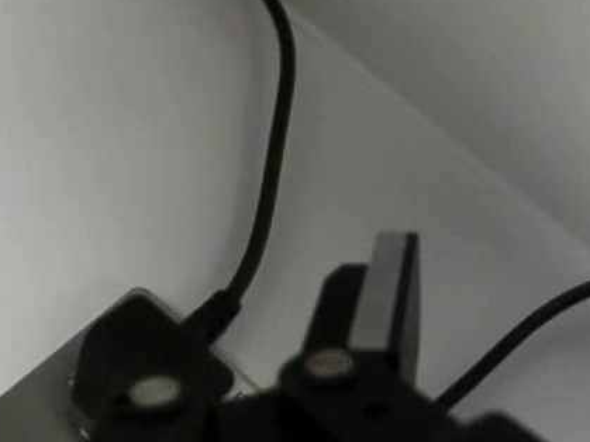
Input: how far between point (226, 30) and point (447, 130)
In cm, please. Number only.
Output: 11.9
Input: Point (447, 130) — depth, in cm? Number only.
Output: 47.3
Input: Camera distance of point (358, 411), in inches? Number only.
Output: 4.4
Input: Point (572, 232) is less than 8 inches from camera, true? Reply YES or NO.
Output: NO
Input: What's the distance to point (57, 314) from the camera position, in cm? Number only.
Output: 38.4
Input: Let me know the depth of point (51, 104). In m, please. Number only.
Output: 0.435
